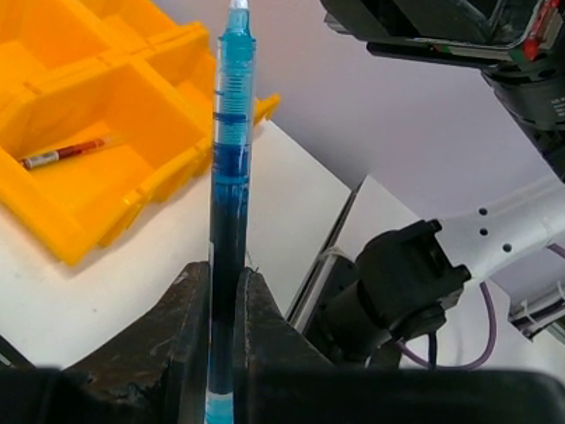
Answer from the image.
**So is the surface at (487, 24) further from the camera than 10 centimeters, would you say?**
Yes.

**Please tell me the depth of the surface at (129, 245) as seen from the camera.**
About 47.6 centimeters.

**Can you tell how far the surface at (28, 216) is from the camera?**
About 40.0 centimeters.

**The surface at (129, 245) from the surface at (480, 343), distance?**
About 46.5 centimeters.

